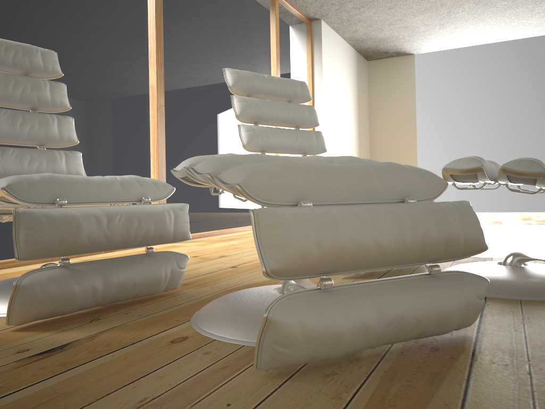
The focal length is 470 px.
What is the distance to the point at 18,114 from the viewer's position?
5.82ft

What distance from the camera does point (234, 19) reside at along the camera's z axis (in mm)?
4210

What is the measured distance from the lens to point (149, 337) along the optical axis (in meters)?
1.09

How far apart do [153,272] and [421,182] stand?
32.7 inches

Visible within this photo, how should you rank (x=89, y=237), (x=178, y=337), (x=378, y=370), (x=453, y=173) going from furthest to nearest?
(x=453, y=173)
(x=89, y=237)
(x=178, y=337)
(x=378, y=370)

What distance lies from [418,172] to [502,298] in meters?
0.57

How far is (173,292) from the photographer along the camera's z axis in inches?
62.7

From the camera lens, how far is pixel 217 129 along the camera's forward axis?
3.92 m

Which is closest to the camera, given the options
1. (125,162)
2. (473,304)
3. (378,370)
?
(378,370)

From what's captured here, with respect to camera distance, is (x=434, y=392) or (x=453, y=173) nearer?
(x=434, y=392)

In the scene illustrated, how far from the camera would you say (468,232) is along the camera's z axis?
3.29 feet

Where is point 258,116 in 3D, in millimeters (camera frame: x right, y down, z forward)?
(-71, -370, 2363)

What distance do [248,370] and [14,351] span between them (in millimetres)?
524

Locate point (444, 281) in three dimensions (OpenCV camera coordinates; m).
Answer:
(0.37, 0.20, 1.01)

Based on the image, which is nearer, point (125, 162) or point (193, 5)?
point (125, 162)

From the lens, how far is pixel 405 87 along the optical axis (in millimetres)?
7368

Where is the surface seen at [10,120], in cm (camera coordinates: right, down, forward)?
(-97, -26, 174)

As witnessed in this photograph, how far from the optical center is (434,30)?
6228 millimetres

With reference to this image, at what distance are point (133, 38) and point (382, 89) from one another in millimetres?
5239

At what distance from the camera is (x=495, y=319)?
3.88 ft

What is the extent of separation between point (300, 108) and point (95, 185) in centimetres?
140

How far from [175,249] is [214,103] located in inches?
58.2
